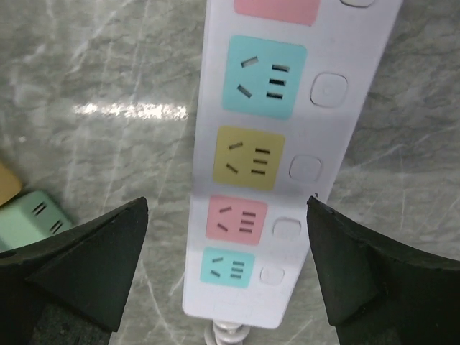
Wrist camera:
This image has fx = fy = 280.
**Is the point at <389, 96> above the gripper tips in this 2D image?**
Yes.

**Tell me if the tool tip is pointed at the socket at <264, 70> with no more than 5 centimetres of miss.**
No.

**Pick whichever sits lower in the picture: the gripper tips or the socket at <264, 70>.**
The gripper tips.

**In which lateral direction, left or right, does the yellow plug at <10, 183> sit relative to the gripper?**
Left.

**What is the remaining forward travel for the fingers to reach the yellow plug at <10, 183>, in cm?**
3.8 centimetres.

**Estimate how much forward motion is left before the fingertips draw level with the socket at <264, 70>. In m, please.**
0.034 metres.

